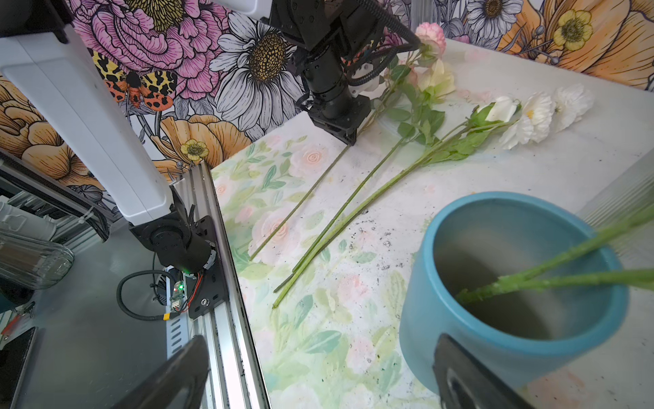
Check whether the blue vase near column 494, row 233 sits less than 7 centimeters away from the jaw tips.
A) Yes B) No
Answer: B) No
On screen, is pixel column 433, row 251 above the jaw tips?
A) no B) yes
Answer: B) yes
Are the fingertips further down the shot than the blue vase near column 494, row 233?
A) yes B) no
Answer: A) yes
